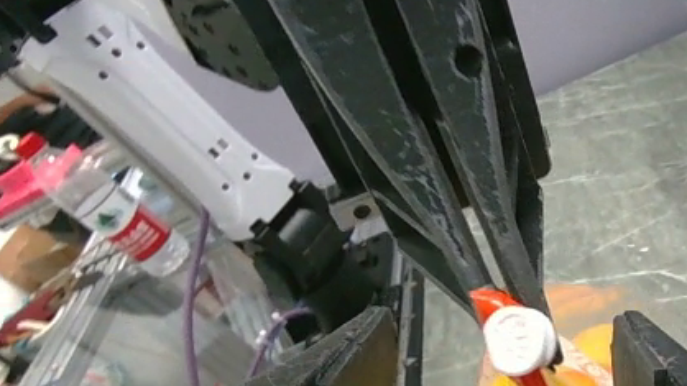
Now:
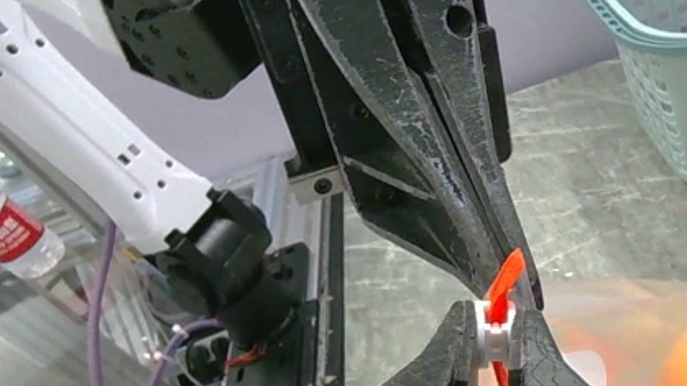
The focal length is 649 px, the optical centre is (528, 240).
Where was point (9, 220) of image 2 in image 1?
[141, 224]
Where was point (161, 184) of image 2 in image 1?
[247, 176]
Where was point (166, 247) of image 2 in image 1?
[252, 235]
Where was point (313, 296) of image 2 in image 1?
[396, 282]
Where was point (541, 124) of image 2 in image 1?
[620, 100]
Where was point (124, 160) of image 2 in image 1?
[213, 153]
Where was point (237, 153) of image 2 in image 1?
hidden
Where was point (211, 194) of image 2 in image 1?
[293, 185]
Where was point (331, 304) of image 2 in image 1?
[414, 290]
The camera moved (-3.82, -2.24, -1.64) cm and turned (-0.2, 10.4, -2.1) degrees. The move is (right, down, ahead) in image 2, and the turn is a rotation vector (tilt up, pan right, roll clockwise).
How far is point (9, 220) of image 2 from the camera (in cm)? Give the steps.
In image 1: (141, 224)
Lens distortion: too large to triangulate
Estimated depth ≈ 73.9 cm
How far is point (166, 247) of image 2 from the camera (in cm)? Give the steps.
In image 1: (252, 235)
Lens distortion: small
Corrected for the turn = (252, 235) rotated by (0.2, -10.4, 2.1) degrees = (100, 219)
Parallax in x = 100 - 166 = -66 px
Pixels from centre = 100 - 528 = -428 px
Depth = (focal length × move right - pixels from centre × move ahead) / parallax = (649 × (-3.82) - (-428) × (-1.64)) / (-66) = (-2479.18 - 701.92) / (-66) = -3181.1 / (-66) = 48.2 cm
